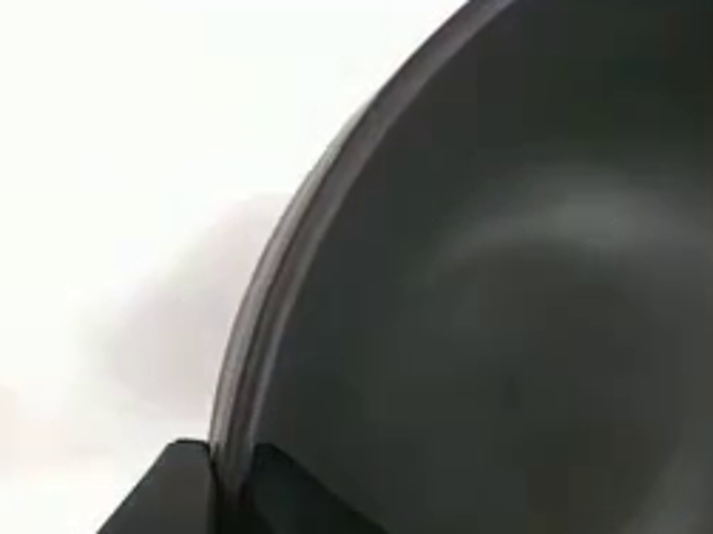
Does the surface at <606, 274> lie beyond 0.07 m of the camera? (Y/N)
Y

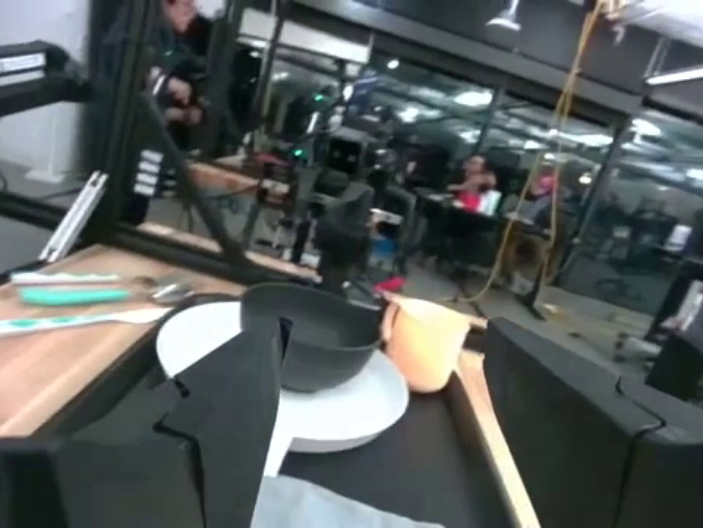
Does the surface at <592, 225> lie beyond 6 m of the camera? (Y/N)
N

